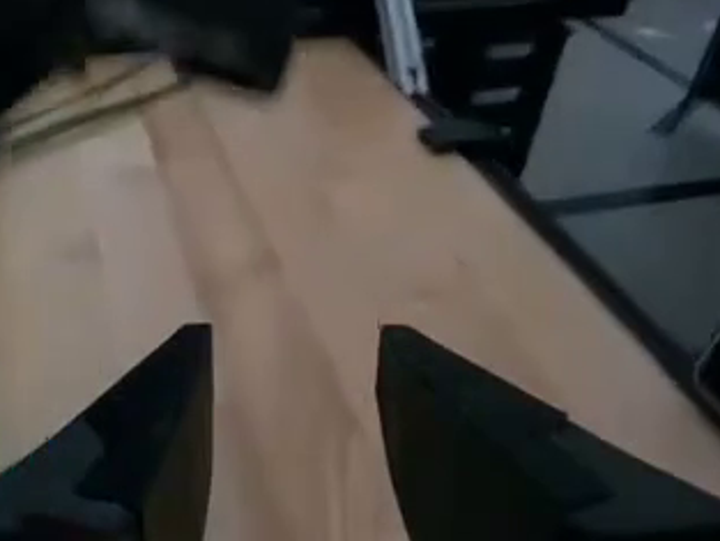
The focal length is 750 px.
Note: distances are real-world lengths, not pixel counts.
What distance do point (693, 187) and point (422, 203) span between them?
184.5 cm

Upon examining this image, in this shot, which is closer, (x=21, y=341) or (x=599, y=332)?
(x=21, y=341)

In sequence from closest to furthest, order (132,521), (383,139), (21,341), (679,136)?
(132,521) → (21,341) → (383,139) → (679,136)

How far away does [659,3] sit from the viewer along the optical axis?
3190 millimetres

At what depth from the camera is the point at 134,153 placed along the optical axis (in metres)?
0.457

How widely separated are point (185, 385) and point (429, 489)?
3.1 cm

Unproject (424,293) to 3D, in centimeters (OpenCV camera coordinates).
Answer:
(3.1, 1.1, 39.2)

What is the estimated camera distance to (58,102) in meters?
0.494

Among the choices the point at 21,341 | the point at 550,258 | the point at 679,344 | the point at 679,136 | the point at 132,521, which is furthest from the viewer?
the point at 679,136

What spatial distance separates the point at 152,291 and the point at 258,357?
0.068 metres

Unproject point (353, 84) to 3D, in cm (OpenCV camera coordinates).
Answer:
(-0.6, -14.1, 56.5)

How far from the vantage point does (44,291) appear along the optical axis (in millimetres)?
352

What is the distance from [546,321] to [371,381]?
0.100 m

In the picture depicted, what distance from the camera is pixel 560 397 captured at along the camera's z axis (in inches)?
13.78

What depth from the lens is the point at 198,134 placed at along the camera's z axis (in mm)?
483

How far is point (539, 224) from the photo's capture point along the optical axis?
0.445 m

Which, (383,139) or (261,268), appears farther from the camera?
(383,139)

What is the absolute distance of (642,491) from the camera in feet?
0.219

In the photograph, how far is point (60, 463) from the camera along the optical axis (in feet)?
0.207

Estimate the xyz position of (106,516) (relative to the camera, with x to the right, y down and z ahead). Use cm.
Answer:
(-1.9, 1.9, 5.5)

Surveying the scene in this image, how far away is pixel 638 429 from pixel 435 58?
0.410 m

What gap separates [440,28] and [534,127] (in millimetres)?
161

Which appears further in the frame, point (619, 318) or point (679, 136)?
point (679, 136)
